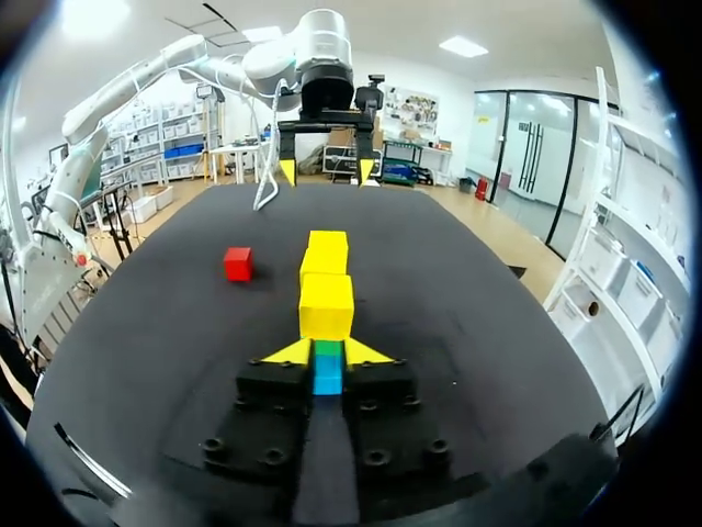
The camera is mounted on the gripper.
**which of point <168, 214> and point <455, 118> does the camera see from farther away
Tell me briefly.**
Probably point <455, 118>.

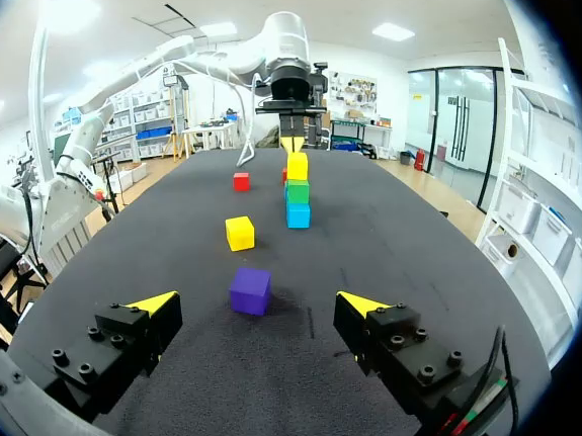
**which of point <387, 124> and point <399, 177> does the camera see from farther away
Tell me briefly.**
Probably point <387, 124>.

